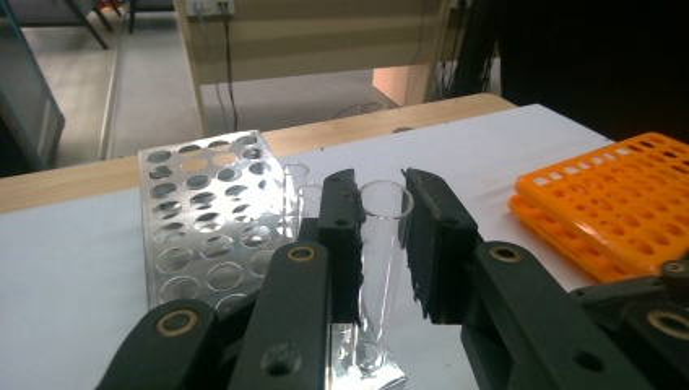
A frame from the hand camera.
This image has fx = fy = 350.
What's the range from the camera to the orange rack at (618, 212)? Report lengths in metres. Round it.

0.30 m.

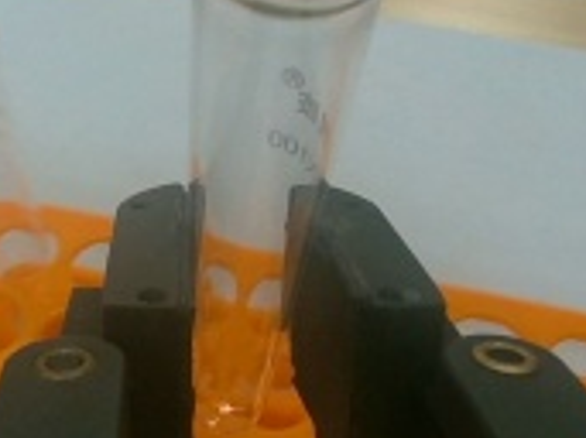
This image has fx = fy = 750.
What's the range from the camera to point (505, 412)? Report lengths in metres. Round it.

0.07 m.

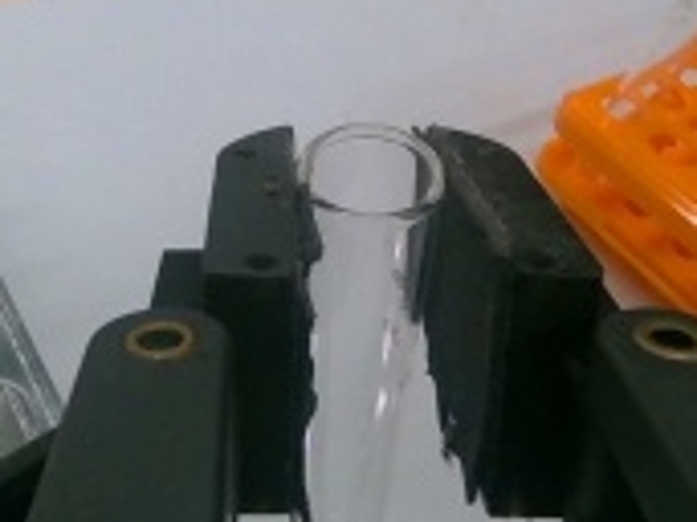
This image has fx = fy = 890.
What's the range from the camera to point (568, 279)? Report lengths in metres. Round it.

0.08 m.

